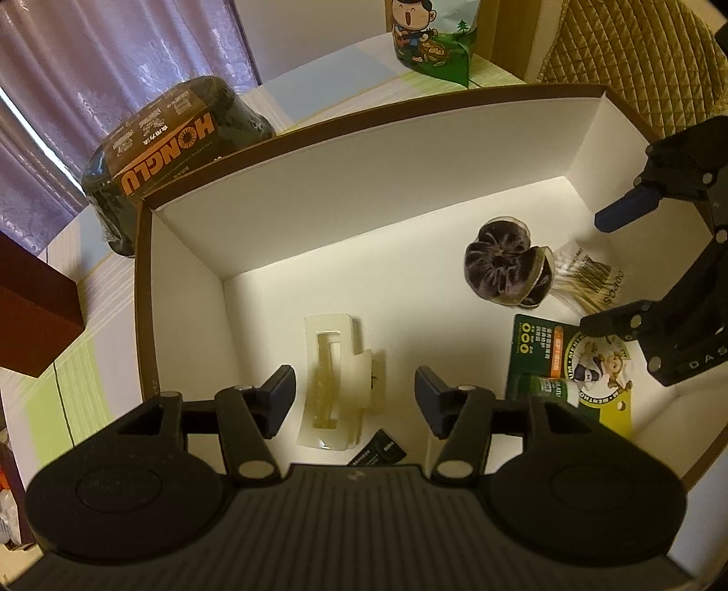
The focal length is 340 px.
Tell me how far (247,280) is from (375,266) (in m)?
0.10

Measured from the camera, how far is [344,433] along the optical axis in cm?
19.1

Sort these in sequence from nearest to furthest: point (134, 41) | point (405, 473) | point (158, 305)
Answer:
point (405, 473) → point (158, 305) → point (134, 41)

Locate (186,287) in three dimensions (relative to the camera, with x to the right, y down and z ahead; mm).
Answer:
(-106, -2, 193)

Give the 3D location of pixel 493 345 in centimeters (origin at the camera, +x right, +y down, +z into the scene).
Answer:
(9.8, 3.9, 22.7)

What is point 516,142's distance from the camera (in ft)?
0.72

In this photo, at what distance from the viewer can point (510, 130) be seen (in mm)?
205

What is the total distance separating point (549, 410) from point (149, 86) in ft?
4.47

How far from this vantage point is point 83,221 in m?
0.32

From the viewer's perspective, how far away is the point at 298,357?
238 millimetres

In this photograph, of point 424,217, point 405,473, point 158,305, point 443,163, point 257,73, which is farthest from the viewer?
point 257,73

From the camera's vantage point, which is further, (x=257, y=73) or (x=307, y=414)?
(x=257, y=73)

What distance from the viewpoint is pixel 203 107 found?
0.776ft

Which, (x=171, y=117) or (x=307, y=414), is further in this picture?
(x=171, y=117)

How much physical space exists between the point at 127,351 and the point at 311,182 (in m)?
0.22

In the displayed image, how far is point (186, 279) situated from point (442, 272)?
18.2 centimetres

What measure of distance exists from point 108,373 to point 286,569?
303 mm

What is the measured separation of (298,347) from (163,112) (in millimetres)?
240

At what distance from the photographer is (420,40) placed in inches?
11.98

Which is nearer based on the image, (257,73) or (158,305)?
(158,305)

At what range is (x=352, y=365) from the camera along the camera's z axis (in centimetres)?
20.5

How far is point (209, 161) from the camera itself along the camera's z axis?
268 mm

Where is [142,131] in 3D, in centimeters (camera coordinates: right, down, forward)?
(-19.0, -14.1, 23.2)
